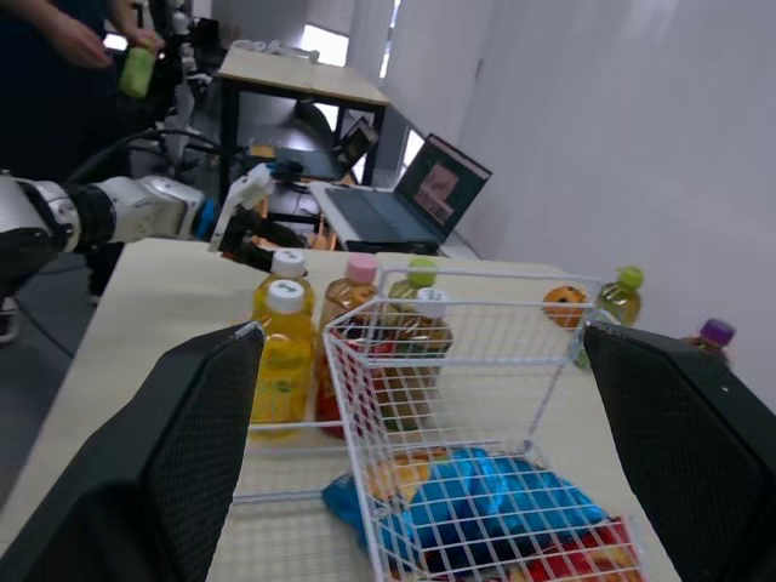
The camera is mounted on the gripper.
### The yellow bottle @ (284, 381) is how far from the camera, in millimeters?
415 mm.

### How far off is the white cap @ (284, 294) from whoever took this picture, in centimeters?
39.0 cm.

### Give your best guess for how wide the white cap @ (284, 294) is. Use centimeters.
2.9 cm.

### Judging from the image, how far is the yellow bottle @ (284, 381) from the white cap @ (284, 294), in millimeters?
81 mm.

